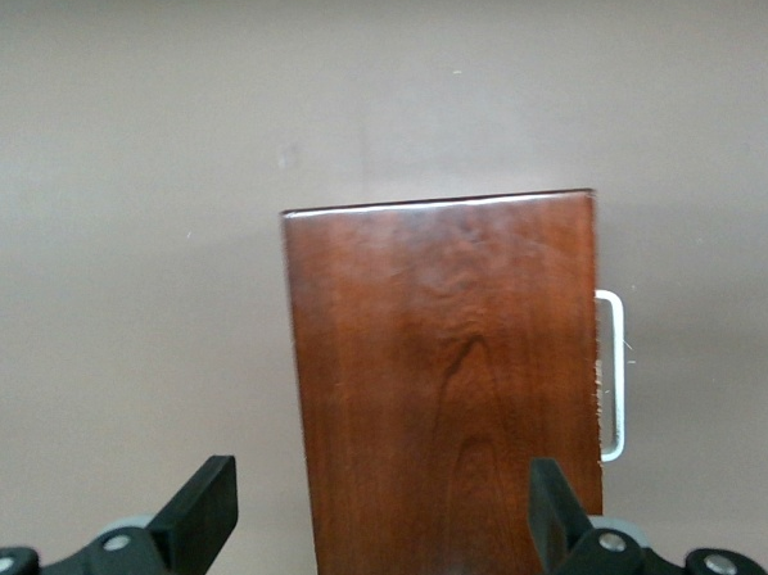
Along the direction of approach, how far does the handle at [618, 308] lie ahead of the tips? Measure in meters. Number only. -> 0.333
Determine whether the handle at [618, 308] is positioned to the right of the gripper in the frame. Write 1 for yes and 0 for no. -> 1
